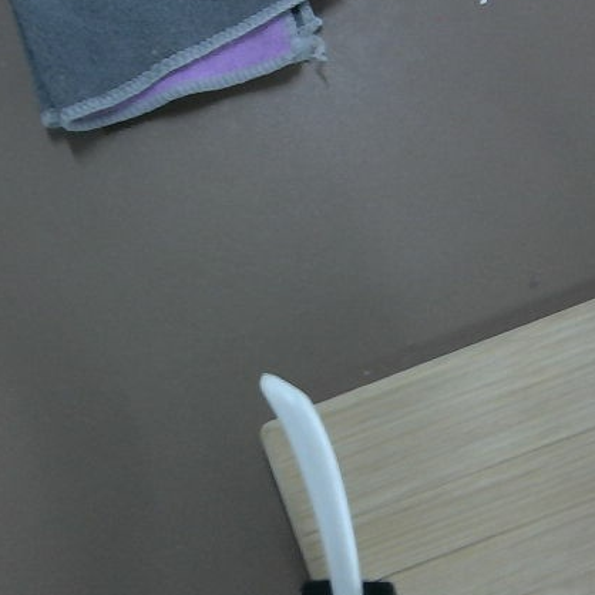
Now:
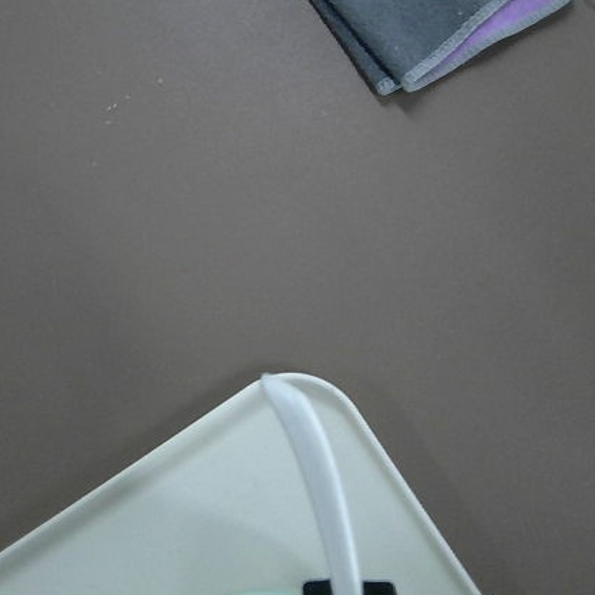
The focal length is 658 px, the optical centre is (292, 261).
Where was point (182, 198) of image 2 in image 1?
out of view
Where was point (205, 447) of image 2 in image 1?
out of view
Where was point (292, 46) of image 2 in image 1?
out of view
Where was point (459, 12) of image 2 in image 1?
[153, 50]
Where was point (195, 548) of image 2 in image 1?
out of view
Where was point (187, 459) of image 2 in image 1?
out of view
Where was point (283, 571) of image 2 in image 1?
out of view
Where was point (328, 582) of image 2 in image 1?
out of view
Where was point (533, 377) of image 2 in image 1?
[117, 496]
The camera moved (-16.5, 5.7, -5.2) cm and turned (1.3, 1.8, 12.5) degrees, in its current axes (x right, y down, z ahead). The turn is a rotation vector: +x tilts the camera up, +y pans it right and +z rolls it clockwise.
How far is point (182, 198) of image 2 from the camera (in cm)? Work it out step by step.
Same point in image 1: out of view, so can't triangulate
Depth by eye ~ 32.5 cm
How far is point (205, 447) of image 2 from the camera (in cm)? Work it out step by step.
Same point in image 1: out of view, so can't triangulate
Depth by eye ~ 30.2 cm
